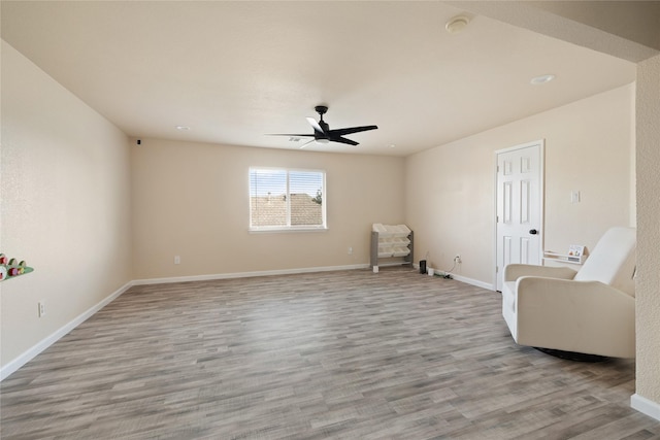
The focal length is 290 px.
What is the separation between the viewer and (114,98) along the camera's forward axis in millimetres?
3164

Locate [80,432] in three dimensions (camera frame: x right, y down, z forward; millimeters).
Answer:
(-1340, 1143, 1573)

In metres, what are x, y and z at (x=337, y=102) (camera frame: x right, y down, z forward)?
(0.09, -1.32, 3.28)

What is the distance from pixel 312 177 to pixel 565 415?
495 centimetres

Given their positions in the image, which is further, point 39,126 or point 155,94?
point 155,94

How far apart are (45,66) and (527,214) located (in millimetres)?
5388

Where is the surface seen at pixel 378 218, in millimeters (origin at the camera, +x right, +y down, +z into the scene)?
(1068, -22, 6375)

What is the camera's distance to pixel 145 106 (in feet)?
11.2

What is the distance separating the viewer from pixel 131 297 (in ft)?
13.6

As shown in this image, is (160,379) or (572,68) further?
(572,68)

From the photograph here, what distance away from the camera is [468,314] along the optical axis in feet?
11.0

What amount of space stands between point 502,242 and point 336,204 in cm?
304

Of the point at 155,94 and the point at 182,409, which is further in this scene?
the point at 155,94

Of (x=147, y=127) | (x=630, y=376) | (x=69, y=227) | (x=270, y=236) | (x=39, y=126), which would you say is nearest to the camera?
(x=630, y=376)

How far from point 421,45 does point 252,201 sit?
406 centimetres

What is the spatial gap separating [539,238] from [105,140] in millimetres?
5789

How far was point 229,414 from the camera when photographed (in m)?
1.72

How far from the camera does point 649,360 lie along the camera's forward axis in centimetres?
170

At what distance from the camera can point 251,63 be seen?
2420 mm

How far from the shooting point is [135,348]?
2564mm

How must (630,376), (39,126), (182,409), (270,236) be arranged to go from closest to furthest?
1. (182,409)
2. (630,376)
3. (39,126)
4. (270,236)

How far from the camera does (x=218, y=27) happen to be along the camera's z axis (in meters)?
1.95

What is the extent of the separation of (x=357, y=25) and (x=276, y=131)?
268 centimetres
